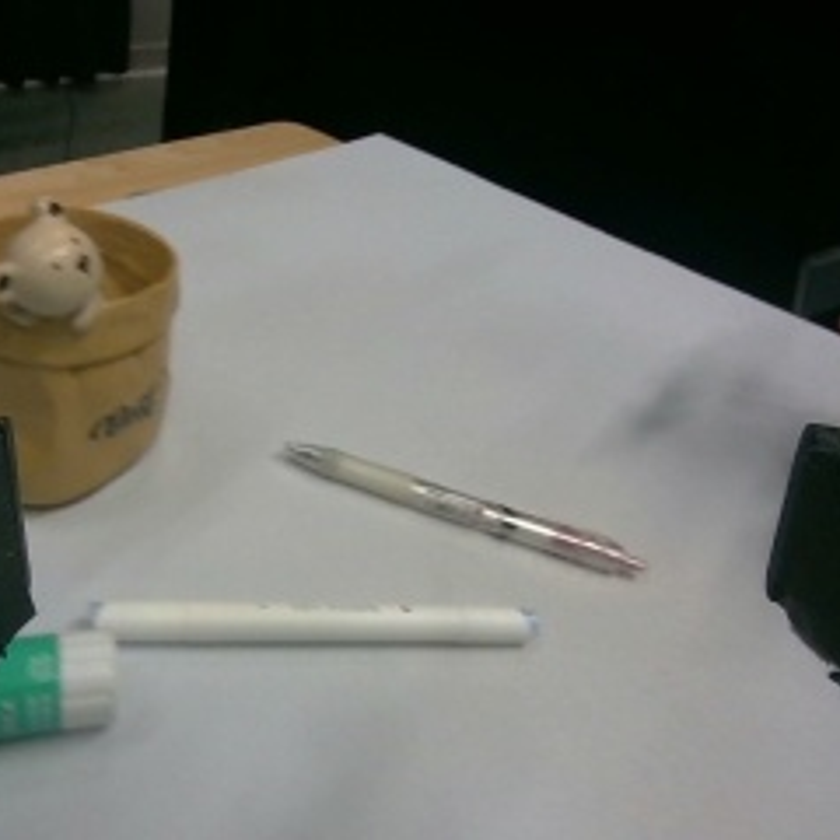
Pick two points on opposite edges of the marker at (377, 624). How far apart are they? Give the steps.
Real size ≈ 14.7 cm
Edges: (85, 621), (537, 626)
Size in pixels = sqrt((537 - 85)^2 + (626 - 621)^2) = 452 px
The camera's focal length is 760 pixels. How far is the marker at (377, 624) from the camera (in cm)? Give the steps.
Depth = focal length * real size / size in pixels = 760 * 14.7 / 452 = 24.7 cm
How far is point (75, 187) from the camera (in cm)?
51.3
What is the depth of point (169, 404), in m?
0.324
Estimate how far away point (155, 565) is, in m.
0.255
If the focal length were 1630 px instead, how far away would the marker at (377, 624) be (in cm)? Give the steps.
Depth = focal length * real size / size in pixels = 1630 * 14.7 / 452 = 53.0 cm
